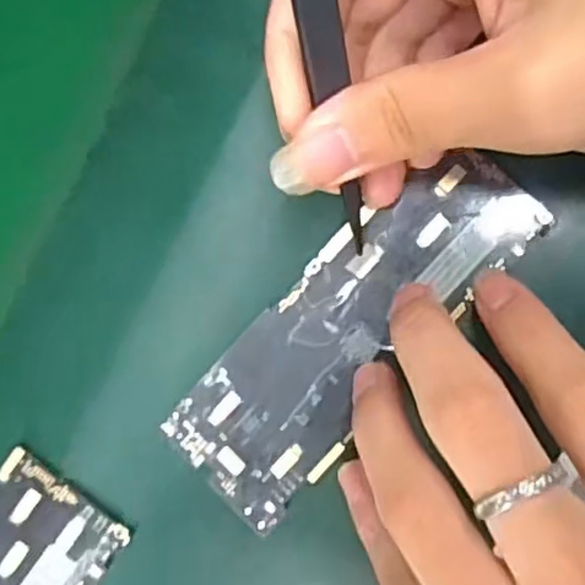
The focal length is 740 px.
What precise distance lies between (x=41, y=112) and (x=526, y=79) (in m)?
0.16

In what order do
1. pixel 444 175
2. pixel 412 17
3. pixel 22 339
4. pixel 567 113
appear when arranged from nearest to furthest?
pixel 567 113 → pixel 412 17 → pixel 444 175 → pixel 22 339

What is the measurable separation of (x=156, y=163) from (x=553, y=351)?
0.13 meters

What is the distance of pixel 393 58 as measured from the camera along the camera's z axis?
19.8 cm

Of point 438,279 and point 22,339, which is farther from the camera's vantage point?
point 22,339

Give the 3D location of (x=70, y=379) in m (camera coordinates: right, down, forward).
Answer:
(-0.068, 0.026, 0.236)

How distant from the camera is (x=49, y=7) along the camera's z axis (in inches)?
9.52

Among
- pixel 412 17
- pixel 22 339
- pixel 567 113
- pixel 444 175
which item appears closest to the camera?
pixel 567 113

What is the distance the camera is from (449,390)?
17.0cm

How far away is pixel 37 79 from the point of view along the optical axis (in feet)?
0.80

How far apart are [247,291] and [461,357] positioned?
74 millimetres

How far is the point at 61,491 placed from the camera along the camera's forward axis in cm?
23.3

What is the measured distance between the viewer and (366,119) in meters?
0.17

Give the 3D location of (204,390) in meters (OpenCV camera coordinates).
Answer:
(-0.026, 0.029, 0.227)

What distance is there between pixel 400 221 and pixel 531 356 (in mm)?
57

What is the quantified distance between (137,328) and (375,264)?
0.248 ft

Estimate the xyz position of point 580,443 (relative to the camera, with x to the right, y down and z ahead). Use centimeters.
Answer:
(6.6, 3.4, 16.8)

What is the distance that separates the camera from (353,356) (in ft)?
0.72

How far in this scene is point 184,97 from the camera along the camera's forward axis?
22.8cm

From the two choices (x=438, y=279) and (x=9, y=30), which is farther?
(x=9, y=30)

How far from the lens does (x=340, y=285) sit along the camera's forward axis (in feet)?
0.72

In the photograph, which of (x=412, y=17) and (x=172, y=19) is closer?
(x=412, y=17)

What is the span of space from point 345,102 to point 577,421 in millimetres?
92
